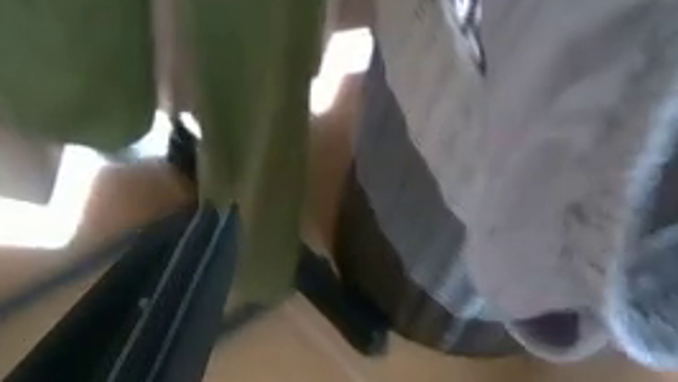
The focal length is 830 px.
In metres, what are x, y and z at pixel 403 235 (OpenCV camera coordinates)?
(0.064, 0.043, 0.809)

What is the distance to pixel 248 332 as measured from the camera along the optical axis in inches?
37.23

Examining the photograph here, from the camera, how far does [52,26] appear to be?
508 millimetres

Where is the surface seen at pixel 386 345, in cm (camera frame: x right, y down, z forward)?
(5.4, 17.7, 95.3)

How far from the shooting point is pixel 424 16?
673mm

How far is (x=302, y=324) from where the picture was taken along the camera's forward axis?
957mm

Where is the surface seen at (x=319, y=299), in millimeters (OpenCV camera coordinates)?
(-21, 125, 969)

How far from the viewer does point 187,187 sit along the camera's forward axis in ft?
3.464

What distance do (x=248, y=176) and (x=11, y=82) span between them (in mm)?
152

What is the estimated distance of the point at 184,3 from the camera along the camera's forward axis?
1.561 feet

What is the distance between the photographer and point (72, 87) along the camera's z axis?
54.9 cm

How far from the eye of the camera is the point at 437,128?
27.48 inches

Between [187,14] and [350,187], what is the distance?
0.462m

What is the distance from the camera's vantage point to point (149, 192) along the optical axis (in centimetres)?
105.0
